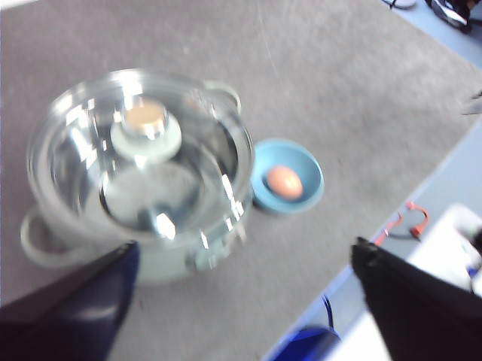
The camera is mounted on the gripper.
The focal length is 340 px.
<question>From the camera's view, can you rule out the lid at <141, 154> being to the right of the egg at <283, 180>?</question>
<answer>yes</answer>
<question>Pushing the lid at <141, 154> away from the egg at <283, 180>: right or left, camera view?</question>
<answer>left</answer>
